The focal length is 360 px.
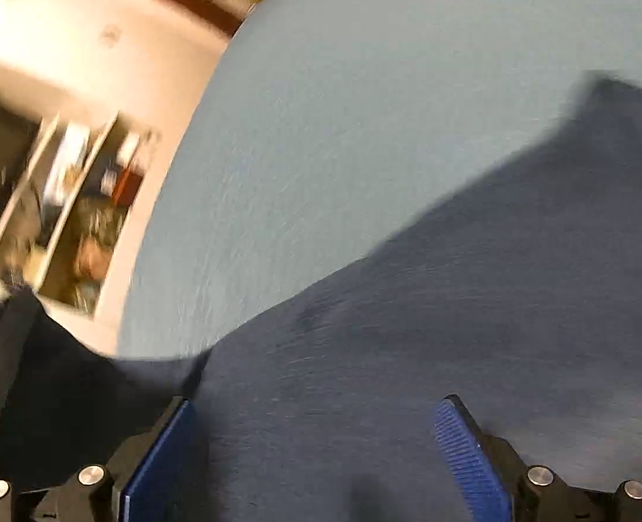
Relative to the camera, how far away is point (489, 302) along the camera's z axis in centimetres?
12.5

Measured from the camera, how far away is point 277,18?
59.3 cm

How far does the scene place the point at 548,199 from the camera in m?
0.12

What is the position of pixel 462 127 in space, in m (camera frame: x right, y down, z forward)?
(0.071, -0.069, 0.163)

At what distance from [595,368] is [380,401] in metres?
0.09

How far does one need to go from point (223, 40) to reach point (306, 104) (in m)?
2.38

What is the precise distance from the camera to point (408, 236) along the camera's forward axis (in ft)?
0.55

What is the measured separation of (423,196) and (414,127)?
50mm

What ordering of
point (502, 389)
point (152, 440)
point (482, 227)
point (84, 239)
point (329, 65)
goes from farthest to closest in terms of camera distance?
point (84, 239) > point (329, 65) > point (482, 227) > point (502, 389) > point (152, 440)

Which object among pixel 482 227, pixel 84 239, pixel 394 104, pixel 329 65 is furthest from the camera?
pixel 84 239

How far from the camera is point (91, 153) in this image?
147.3cm

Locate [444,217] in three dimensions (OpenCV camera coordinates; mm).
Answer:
(56, -21, 155)

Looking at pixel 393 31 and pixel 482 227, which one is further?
pixel 393 31

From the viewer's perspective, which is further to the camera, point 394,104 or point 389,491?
point 394,104

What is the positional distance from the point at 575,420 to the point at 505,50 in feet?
0.61

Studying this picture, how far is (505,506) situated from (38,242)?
73.94 inches

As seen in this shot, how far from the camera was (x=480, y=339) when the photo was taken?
12.2 cm

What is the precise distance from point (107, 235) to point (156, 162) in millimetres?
460

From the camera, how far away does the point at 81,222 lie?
1.38 m

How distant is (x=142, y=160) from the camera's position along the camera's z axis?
160.4 cm

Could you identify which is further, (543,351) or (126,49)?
(126,49)

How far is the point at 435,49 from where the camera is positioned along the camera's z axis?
0.668ft

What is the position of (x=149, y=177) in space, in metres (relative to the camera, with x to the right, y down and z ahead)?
(-0.847, -0.438, 1.613)
